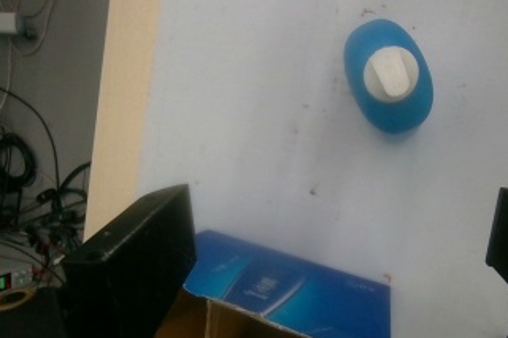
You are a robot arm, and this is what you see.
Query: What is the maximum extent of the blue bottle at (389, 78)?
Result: Measured along its longest side, the blue bottle at (389, 78) is about 7.8 centimetres.
